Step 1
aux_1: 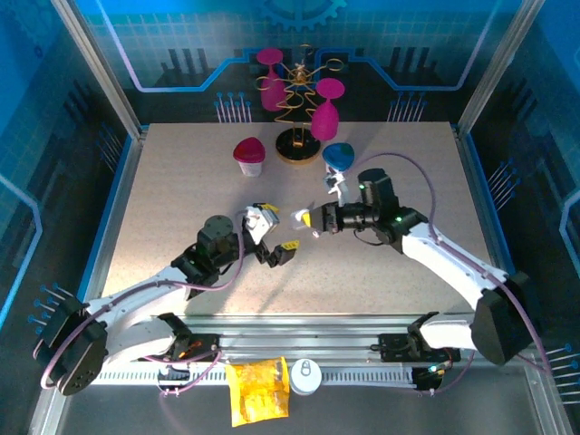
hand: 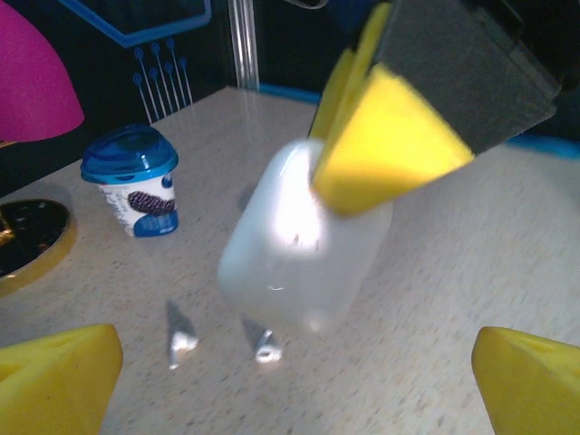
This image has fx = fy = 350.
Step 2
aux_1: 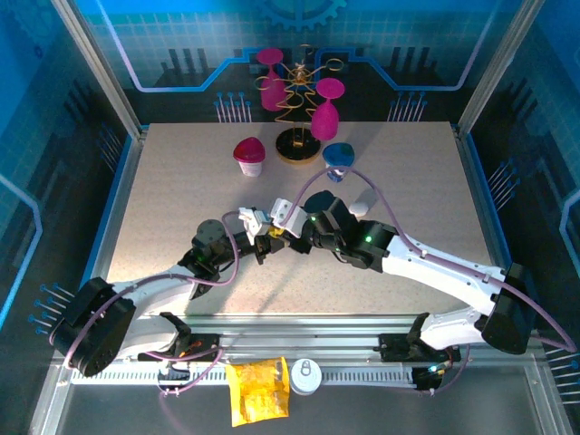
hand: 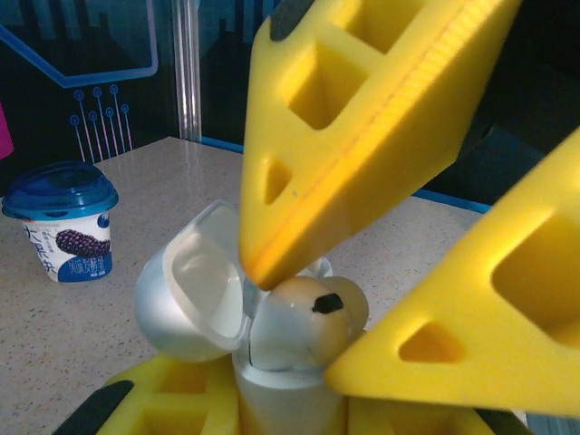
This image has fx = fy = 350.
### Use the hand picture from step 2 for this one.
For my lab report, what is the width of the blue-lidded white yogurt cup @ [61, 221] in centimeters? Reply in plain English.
The blue-lidded white yogurt cup @ [61, 221] measures 9.5 cm across.

